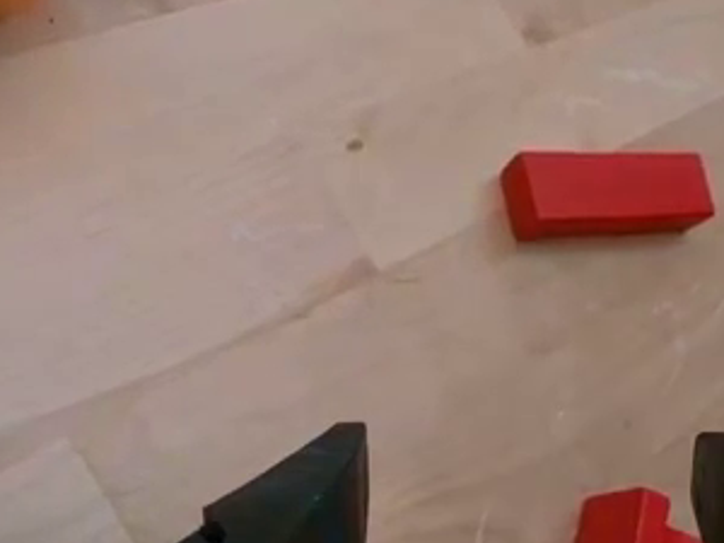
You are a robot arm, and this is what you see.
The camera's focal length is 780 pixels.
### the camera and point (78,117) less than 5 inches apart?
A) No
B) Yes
A

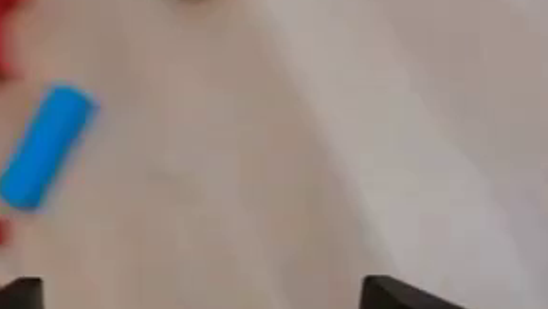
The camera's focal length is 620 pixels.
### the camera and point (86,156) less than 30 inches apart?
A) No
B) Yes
B

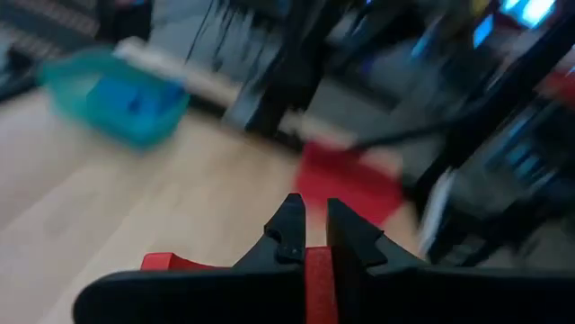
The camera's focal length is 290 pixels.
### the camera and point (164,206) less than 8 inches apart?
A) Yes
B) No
B

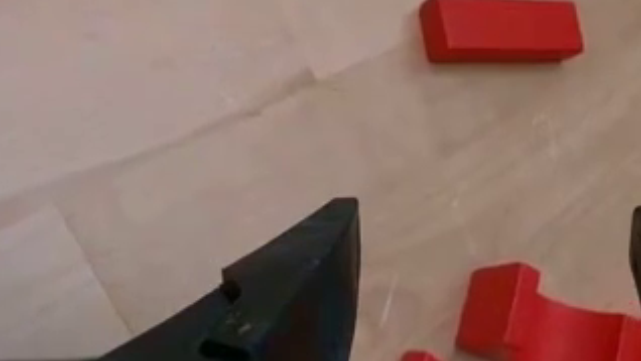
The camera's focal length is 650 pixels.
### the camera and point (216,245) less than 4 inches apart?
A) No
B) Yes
A

